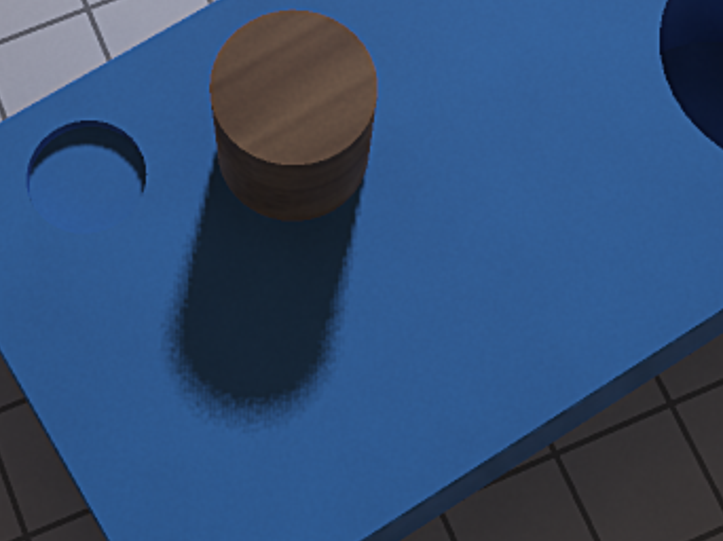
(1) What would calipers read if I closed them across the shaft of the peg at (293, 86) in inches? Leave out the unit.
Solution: 1
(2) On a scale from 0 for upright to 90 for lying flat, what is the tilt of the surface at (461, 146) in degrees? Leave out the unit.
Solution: 90
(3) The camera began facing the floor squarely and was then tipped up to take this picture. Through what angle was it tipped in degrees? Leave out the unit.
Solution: 16
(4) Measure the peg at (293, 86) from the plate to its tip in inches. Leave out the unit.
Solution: 1
